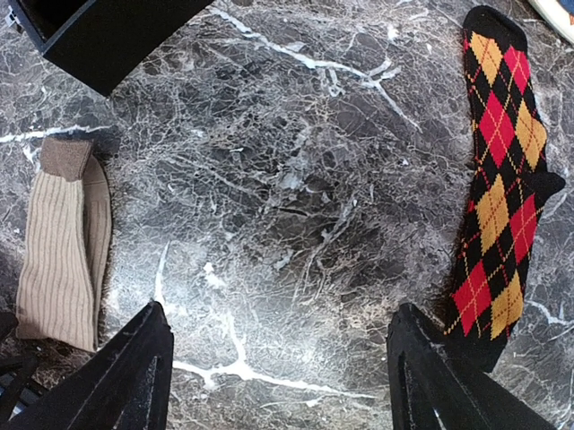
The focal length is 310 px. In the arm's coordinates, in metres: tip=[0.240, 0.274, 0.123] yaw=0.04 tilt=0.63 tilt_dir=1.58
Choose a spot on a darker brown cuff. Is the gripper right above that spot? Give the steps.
Darker brown cuff: pixel (65, 159)
Going straight down, the gripper lands at: (278, 266)
Error right in the picture ≈ -0.146 m
Error up in the picture ≈ 0.071 m
Picture right, in the arm's axes = (cos(yaw), sin(yaw)) = (cos(0.04), sin(0.04)) = (0.999, 0.040)
Picture up, in the arm's axes = (-sin(yaw), cos(yaw)) = (-0.040, 0.999)
Move = error right · picture right + error up · picture up = -0.146 · (0.999, 0.040) + 0.071 · (-0.040, 0.999) = (-0.149, 0.065) m
Goal = tip + move = (0.240, 0.274) + (-0.149, 0.065) = (0.091, 0.339) m
Length of the move = √((-0.149)² + 0.065²) = 0.163 m
Lined up (within 0.02 m)? 0.163 ≥ 0.02, so no
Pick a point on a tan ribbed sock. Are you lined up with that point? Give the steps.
Tan ribbed sock: pixel (65, 260)
Going straight down, the gripper lands at: (278, 266)
Error right in the picture ≈ -0.161 m
Error up in the picture ≈ -0.001 m
Picture right, in the arm's axes = (cos(yaw), sin(yaw)) = (cos(0.04), sin(0.04)) = (0.999, 0.040)
Picture up, in the arm's axes = (-sin(yaw), cos(yaw)) = (-0.040, 0.999)
Move = error right · picture right + error up · picture up = -0.161 · (0.999, 0.040) + (-0.001) · (-0.040, 0.999) = (-0.161, -0.007) m
Goal = tip + move = (0.240, 0.274) + (-0.161, -0.007) = (0.079, 0.267) m
Length of the move = √((-0.161)² + (-0.007)²) = 0.161 m
Lined up (within 0.02 m)? 0.161 ≥ 0.02, so no
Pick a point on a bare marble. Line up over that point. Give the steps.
Bare marble: pixel (283, 151)
Going straight down, the gripper lands at: (278, 266)
Error right in the picture ≈ 0.003 m
Error up in the picture ≈ 0.073 m
Picture right, in the arm's axes = (cos(yaw), sin(yaw)) = (cos(0.04), sin(0.04)) = (0.999, 0.040)
Picture up, in the arm's axes = (-sin(yaw), cos(yaw)) = (-0.040, 0.999)
Move = error right · picture right + error up · picture up = 0.003 · (0.999, 0.040) + 0.073 · (-0.040, 0.999) = (0.000, 0.073) m
Goal = tip + move = (0.240, 0.274) + (0.000, 0.073) = (0.240, 0.347) m
Length of the move = √(0.000² + 0.073²) = 0.073 m
Lined up before moving (within 0.02 m)? 0.073 ≥ 0.02, so no
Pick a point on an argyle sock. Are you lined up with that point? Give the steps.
Argyle sock: pixel (513, 184)
Going straight down, the gripper lands at: (278, 266)
Error right in the picture ≈ 0.175 m
Error up in the picture ≈ 0.056 m
Picture right, in the arm's axes = (cos(yaw), sin(yaw)) = (cos(0.04), sin(0.04)) = (0.999, 0.040)
Picture up, in the arm's axes = (-sin(yaw), cos(yaw)) = (-0.040, 0.999)
Move = error right · picture right + error up · picture up = 0.175 · (0.999, 0.040) + 0.056 · (-0.040, 0.999) = (0.173, 0.063) m
Goal = tip + move = (0.240, 0.274) + (0.173, 0.063) = (0.413, 0.337) m
Length of the move = √(0.173² + 0.063²) = 0.184 m
Lined up (within 0.02 m)? 0.184 ≥ 0.02, so no
